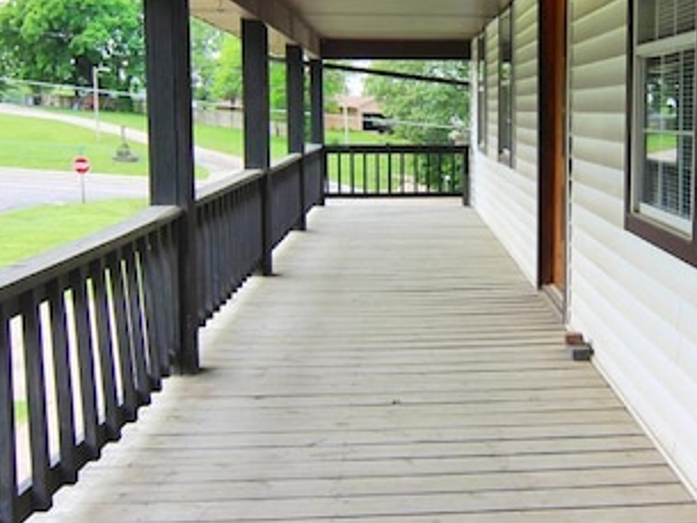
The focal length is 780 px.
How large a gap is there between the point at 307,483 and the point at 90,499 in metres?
0.73

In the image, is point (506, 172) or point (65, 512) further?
point (506, 172)

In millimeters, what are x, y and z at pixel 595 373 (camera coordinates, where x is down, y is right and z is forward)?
(589, 1286, 3979)

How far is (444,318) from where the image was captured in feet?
16.9

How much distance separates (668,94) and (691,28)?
1.24ft

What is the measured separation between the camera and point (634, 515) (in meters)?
2.58

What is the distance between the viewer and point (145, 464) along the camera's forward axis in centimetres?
325

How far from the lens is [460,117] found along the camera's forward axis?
1188 inches

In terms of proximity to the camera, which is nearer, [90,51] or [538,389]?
[538,389]

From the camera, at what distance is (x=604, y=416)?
3417 mm

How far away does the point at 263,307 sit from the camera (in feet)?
18.4

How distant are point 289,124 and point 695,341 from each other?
6970mm

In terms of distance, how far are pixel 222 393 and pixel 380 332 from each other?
1228mm

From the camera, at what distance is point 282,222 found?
7.89 meters

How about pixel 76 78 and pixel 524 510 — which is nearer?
pixel 524 510

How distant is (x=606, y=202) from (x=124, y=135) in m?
16.1

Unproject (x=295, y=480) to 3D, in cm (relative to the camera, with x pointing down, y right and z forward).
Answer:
(78, -17, 302)

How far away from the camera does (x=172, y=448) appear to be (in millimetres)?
3389

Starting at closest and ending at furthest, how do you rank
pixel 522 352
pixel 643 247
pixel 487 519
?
pixel 487 519, pixel 643 247, pixel 522 352

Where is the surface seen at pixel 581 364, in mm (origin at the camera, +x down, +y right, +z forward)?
(562, 1264, 4149)

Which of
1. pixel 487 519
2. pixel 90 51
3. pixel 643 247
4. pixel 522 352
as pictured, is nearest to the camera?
pixel 487 519

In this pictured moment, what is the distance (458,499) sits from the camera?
279 cm

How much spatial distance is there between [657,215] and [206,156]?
24.0 metres
